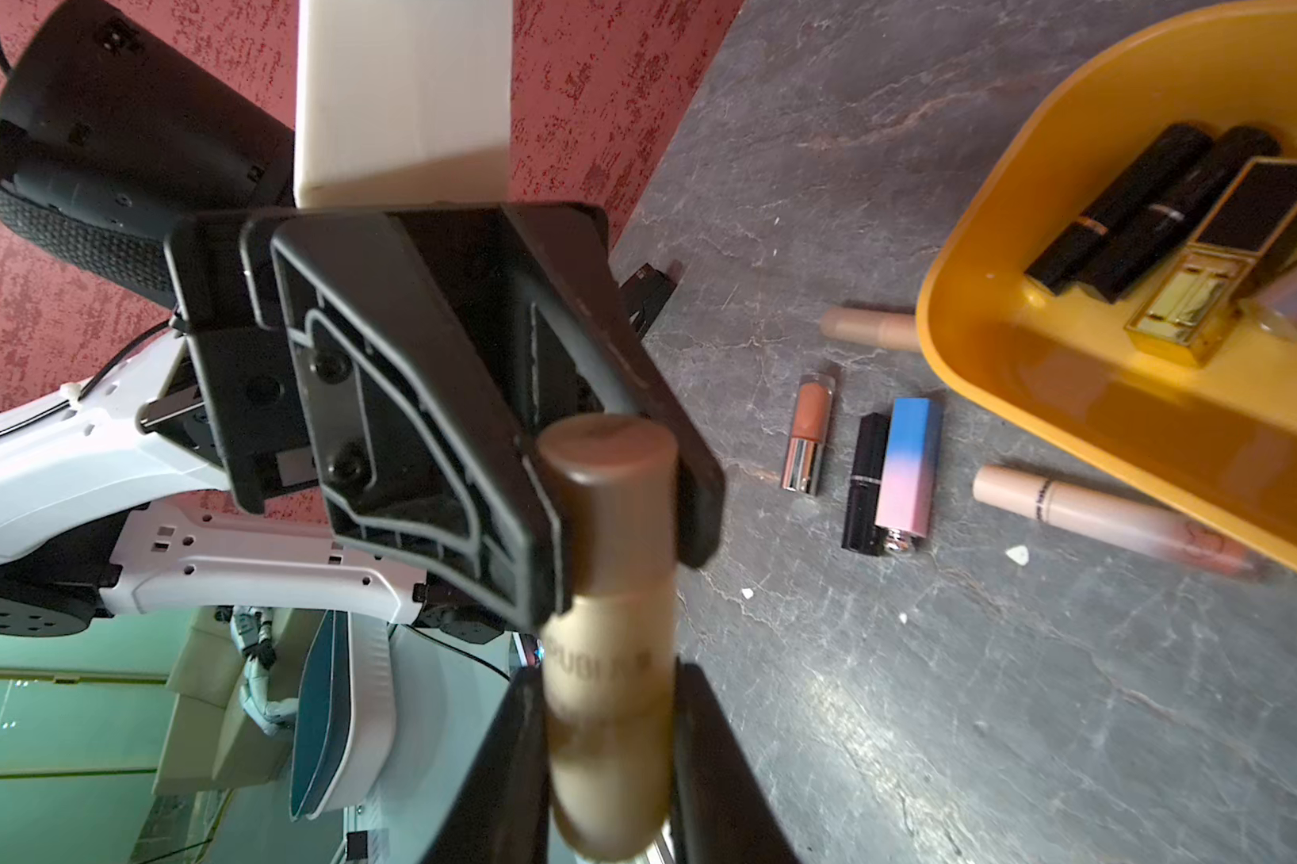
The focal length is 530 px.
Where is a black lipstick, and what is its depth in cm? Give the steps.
Position in the image: (867, 482)
Endpoints: (861, 553), (880, 413)
Size in the image = sqrt((880 - 861)^2 + (553 - 413)^2) = 141 px
Physical size: about 7.6 cm
Depth = focal length * physical size / size in the image = 530 * 7.6 / 141 = 28.6 cm
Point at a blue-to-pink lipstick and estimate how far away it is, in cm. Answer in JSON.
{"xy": [911, 466], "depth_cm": 28.8}
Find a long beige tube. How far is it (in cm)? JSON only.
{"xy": [1089, 514], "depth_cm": 22.7}
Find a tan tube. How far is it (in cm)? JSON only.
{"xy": [867, 327], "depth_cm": 33.7}
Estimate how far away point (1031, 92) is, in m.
0.317
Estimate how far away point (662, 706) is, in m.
0.077
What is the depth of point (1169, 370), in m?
0.231
